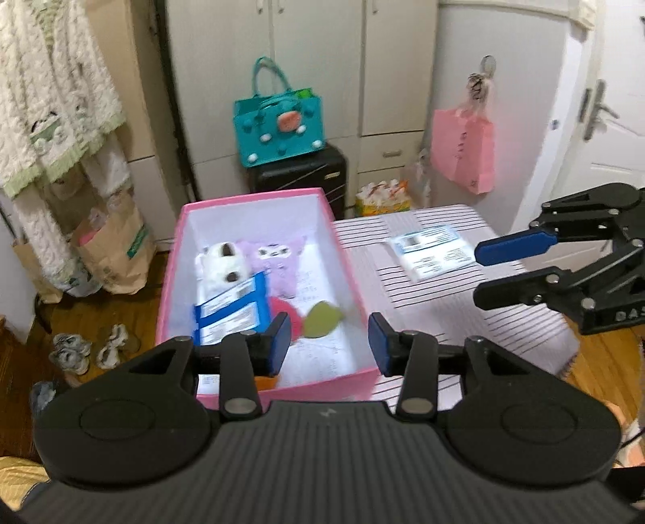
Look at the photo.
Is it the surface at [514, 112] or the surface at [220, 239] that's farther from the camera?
surface at [514, 112]
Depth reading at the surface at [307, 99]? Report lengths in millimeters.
910
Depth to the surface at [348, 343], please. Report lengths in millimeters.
366
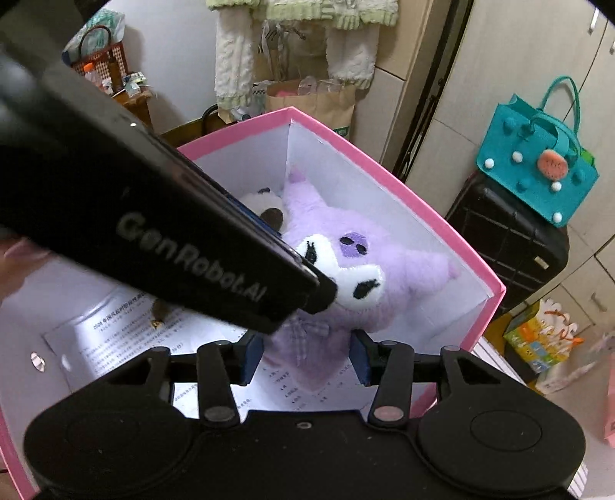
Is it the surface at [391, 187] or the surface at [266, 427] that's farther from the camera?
surface at [391, 187]
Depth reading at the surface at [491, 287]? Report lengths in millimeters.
150
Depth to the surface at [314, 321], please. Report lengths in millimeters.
140
